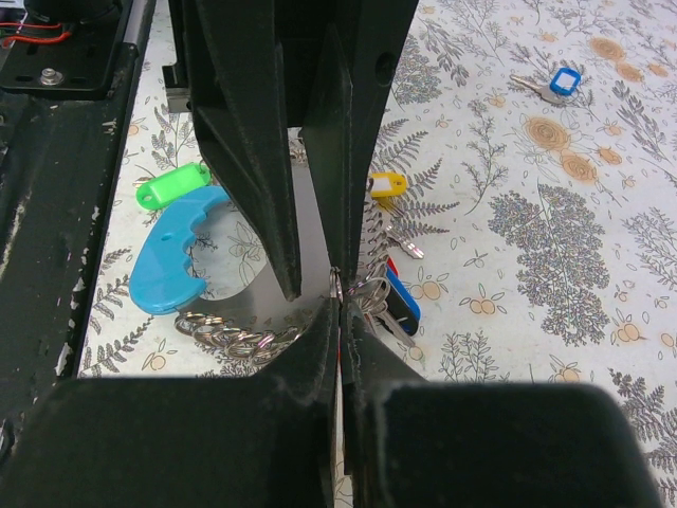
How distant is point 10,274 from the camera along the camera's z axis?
22.7 cm

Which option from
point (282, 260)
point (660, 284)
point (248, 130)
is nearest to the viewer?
point (248, 130)

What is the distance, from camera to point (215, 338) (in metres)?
0.209

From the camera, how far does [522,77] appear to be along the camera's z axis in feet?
1.273

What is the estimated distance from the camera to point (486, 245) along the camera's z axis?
0.924 feet

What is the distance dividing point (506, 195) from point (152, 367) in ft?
0.857

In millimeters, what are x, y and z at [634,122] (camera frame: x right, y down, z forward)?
(269, -126, 377)

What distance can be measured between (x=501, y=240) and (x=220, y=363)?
0.199 m

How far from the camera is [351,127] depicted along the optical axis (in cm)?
13.4

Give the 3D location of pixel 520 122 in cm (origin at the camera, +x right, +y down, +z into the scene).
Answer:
(15.4, -11.8, 35.5)

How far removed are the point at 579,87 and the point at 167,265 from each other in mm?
405

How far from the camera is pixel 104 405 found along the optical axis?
33 mm

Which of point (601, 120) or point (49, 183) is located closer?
point (49, 183)

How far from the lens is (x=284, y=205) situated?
0.137 m

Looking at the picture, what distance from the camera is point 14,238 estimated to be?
0.238 meters

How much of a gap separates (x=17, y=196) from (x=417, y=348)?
25.9cm

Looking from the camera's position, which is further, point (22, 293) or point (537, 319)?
point (537, 319)

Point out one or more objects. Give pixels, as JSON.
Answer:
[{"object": "keyring", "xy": [335, 284]}]
